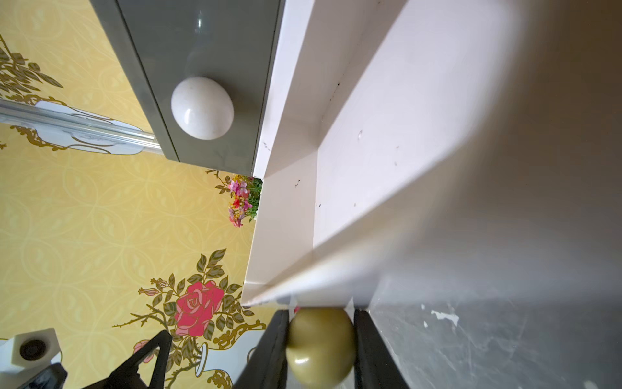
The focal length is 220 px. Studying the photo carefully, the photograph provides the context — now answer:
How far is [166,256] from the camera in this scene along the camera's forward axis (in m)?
0.611

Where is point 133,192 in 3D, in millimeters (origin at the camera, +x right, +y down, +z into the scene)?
(-537, -9, 639)

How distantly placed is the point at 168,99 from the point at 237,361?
66.4cm

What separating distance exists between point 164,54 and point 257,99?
45 mm

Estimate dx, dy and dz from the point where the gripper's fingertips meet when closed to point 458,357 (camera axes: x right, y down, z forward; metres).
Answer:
(0.096, 0.053, 0.055)

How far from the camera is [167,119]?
0.141 m

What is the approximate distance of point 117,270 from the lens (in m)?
0.561

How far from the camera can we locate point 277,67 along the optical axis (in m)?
0.105

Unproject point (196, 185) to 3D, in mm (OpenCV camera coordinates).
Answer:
(-391, -29, 711)

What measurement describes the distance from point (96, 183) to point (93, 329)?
0.351 metres

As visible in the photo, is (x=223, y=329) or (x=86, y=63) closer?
(x=86, y=63)

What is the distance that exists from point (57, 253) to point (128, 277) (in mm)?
160

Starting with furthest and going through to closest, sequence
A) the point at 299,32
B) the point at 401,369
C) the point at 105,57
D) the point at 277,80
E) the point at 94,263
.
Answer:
the point at 94,263 > the point at 105,57 > the point at 401,369 > the point at 277,80 > the point at 299,32

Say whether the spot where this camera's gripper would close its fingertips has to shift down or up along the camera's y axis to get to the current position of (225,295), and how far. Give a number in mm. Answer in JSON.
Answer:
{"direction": "down", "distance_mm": 219}

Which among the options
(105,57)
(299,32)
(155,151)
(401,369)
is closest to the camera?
(299,32)

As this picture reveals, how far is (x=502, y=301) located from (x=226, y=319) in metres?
0.654

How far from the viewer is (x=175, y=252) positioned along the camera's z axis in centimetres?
62.3

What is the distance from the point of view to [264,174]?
0.191 m

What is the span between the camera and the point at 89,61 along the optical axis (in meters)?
0.440

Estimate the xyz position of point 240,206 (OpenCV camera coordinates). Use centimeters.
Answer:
(-18.8, 2.4, 53.6)

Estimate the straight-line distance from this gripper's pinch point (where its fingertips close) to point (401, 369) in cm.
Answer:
15.5

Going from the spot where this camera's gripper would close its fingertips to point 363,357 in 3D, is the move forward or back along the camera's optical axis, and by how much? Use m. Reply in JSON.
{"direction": "back", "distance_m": 0.026}

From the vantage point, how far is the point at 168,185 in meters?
0.680

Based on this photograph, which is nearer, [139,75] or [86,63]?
[139,75]

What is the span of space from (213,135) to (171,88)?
0.034m

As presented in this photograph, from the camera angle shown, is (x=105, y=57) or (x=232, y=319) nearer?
(x=105, y=57)

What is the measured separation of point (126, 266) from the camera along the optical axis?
57.0 cm
